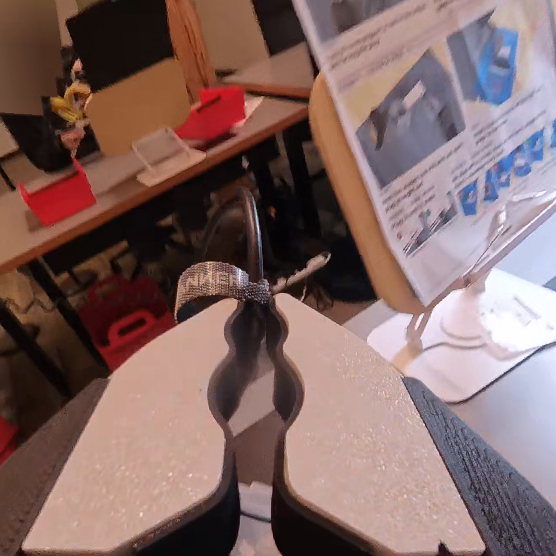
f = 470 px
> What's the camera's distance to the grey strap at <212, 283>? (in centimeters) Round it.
13 cm
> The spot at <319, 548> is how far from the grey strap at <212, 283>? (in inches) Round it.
3 in
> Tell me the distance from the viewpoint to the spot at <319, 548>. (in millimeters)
65 mm
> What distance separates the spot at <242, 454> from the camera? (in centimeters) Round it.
54 cm
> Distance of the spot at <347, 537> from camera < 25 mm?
No
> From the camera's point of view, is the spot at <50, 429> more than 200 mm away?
No
